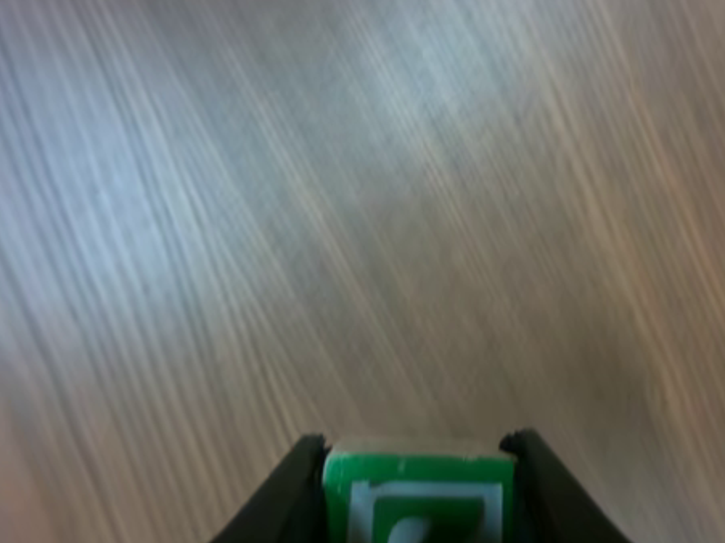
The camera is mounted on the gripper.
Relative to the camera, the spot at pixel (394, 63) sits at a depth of 18 centimetres.
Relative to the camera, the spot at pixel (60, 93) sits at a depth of 21 centimetres.
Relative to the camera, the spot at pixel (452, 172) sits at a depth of 18 centimetres.
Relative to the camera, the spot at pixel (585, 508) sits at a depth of 6 centimetres.
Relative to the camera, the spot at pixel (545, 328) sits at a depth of 18 centimetres.
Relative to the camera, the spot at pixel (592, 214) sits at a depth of 17 centimetres.
